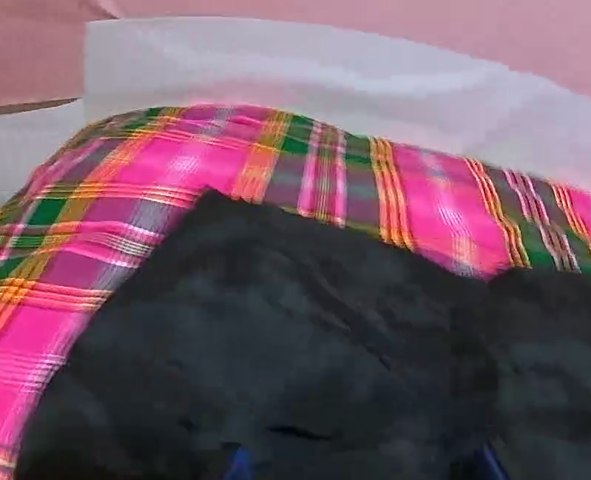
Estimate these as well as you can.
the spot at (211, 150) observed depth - 48.4 cm
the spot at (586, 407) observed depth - 13.3 cm
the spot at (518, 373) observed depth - 14.7 cm
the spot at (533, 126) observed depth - 58.3 cm
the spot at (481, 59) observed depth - 55.5 cm
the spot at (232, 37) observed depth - 58.9 cm
